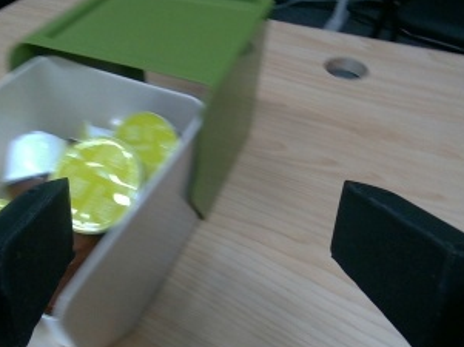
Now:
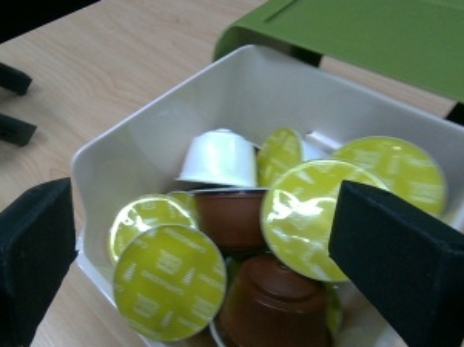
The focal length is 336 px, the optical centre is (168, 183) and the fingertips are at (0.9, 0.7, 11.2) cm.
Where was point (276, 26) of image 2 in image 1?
[60, 40]
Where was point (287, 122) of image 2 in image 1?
[96, 116]
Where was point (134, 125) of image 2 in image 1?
out of view
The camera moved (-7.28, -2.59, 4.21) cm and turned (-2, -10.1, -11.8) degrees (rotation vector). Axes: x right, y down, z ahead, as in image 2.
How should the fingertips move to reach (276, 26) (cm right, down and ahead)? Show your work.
In image 1: (60, 40)
Lens distortion: small
With the camera's turn undone = (60, 40) rotated by (2, 10.1, 11.8) degrees = (153, 18)
Parallax in x = 153 − 276 = -123 px
Pixels from centre = 153 − 168 = -15 px
Depth = (focal length × move right − pixels from centre × move ahead) ÷ parallax = (336 × (-7.28) − (-15) × 4.21) ÷ (-123) = (-2446.08 − (-63.15)) ÷ (-123) = -2382.93 ÷ (-123) = 19.4 cm
Right of the camera = (x − centre x) × depth ÷ focal length = (276 − 168) × 19.4 ÷ 336 = 6.2 cm
Down from the camera = (y − centre y) × depth ÷ focal length = (26 − 183) × 19.4 ÷ 336 = -9.1 cm
Offset = (right, down, depth) − fingertips = (6.2, -9.1, 19.4) − (0.9, 0.7, 11.2) = (5.3, -9.8, 8.2) cm
If I closed now, would that point be between the fingertips? no
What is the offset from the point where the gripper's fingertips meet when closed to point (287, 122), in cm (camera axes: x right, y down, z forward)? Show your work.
In image 1: (96, 116)
Lens distortion: small
With the camera's turn undone = (96, 116) rotated by (2, 10.1, 11.8) degrees = (172, 98)
Parallax in x = 172 − 287 = -115 px
Pixels from centre = 172 − 168 = 4 px
Depth = (focal length × move right − pixels from centre × move ahead) ÷ parallax = (336 × (-7.28) − 4 × 4.21) ÷ (-115) = (-2446.08 − 16.84) ÷ (-115) = -2462.92 ÷ (-115) = 21.4 cm
Right of the camera = (x − centre x) × depth ÷ focal length = (287 − 168) × 21.4 ÷ 336 = 7.6 cm
Down from the camera = (y − centre y) × depth ÷ focal length = (122 − 183) × 21.4 ÷ 336 = -3.9 cm
Offset = (right, down, depth) − fingertips = (7.6, -3.9, 21.4) − (0.9, 0.7, 11.2) = (6.7, -4.6, 10.2) cm
If I closed now, would that point be between the fingertips? no
